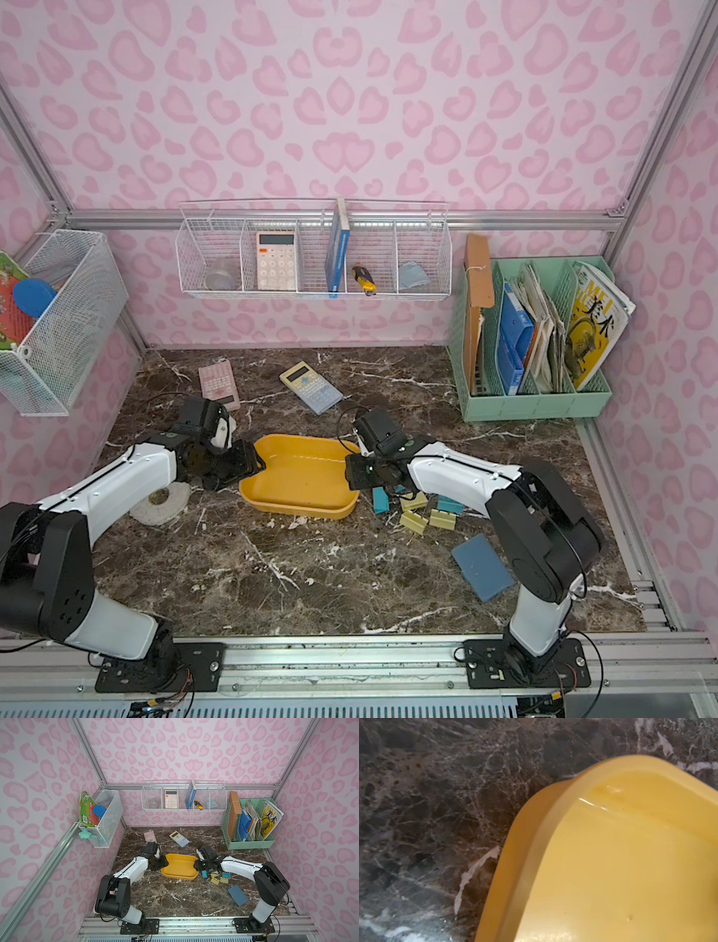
A straight line from the surface at x=401, y=914 to the box at x=646, y=878 would be 16.6 centimetres long.
The camera is separated from the box at x=646, y=878 by 20.2 centimetres.
The estimated depth of the surface at x=560, y=801 from the camera is 9.0 centimetres.
The camera sees the surface at x=381, y=850 at a depth of 13.2 centimetres.
Of the surface at x=682, y=900 and the surface at x=468, y=764, the shallower in depth is the surface at x=468, y=764.
The surface at x=401, y=914 lies at roughly 14.0 centimetres from the camera.
From the lens, the surface at x=559, y=749 is about 15.8 centimetres away.
